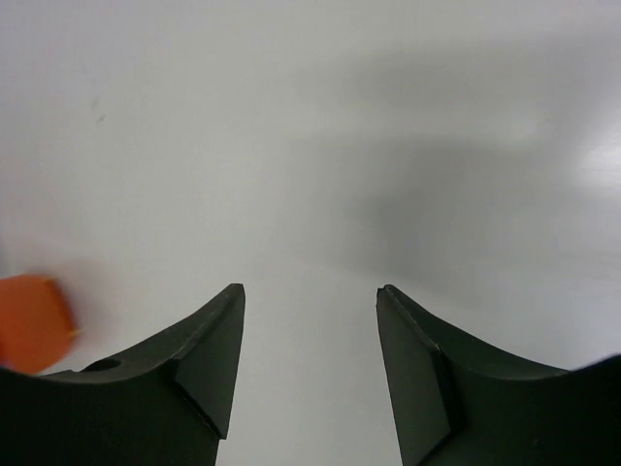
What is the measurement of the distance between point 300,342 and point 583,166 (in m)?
0.244

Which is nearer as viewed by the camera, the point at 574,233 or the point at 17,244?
the point at 574,233

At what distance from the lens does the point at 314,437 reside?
1.154 feet

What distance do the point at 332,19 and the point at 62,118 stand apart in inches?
14.07

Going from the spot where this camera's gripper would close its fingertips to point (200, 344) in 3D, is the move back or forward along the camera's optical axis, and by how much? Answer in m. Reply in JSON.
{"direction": "back", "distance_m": 0.059}

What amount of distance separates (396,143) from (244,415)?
0.312 metres

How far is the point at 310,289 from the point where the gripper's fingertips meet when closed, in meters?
0.170

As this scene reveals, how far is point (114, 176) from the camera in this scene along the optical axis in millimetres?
414

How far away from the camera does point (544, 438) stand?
0.157 feet

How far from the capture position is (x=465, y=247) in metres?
0.248

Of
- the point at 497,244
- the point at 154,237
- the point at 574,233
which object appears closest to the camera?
the point at 574,233

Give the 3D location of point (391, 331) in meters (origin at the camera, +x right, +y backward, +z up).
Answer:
(0.024, -0.122, -0.030)

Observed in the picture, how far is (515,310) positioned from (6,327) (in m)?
0.595

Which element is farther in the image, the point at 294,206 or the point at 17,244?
the point at 17,244

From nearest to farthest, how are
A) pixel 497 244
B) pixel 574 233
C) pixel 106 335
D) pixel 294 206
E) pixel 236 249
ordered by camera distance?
pixel 574 233 → pixel 497 244 → pixel 294 206 → pixel 236 249 → pixel 106 335

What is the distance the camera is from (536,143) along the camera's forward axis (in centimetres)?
21.6

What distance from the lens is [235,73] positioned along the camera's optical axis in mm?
306

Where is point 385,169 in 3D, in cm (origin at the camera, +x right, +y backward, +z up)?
(4.7, -26.3, 4.7)

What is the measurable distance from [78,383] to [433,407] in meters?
0.067

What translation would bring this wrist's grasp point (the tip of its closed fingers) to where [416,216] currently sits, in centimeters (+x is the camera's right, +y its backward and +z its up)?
(7.0, -11.1, 3.6)

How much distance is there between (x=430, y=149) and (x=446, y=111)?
2.5cm

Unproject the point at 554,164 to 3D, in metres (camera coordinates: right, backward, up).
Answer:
(0.134, -0.214, 0.041)

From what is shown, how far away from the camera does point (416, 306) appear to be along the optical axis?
0.390 feet

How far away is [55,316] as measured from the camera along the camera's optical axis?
54.1 centimetres

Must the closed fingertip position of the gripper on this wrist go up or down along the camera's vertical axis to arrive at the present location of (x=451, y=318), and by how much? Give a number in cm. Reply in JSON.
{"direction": "down", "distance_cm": 3.5}

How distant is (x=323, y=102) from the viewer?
27.4 cm
